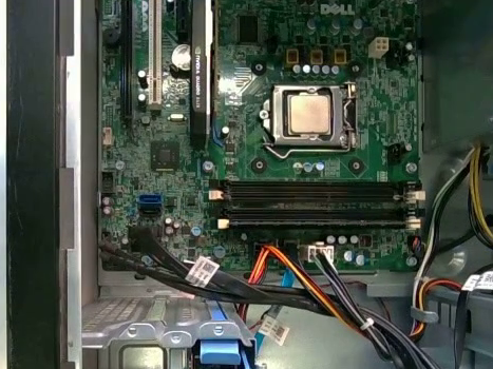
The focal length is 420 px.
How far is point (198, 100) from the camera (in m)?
0.246
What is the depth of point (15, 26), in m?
0.156
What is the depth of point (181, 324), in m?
0.189
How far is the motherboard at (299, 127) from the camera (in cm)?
32.3
